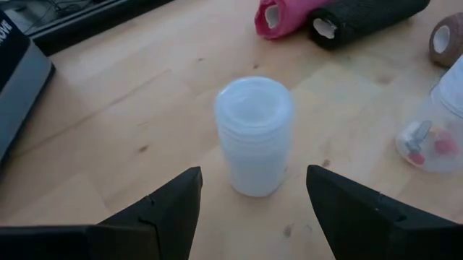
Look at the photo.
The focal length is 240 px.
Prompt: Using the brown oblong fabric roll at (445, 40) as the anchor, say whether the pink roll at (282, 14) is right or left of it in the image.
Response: left

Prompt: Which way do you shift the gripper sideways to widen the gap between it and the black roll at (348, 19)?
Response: left

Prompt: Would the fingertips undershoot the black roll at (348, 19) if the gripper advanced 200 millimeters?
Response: no

